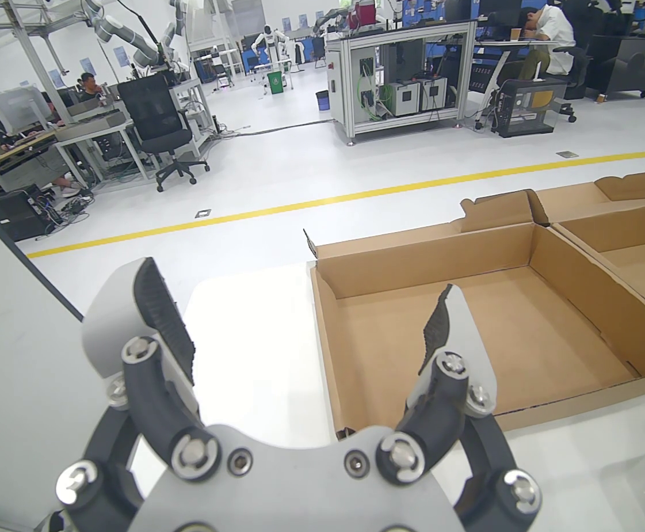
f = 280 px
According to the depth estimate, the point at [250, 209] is 2.17 m from the camera.
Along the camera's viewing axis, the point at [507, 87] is 2.52 m out.
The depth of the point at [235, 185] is 2.55 m.
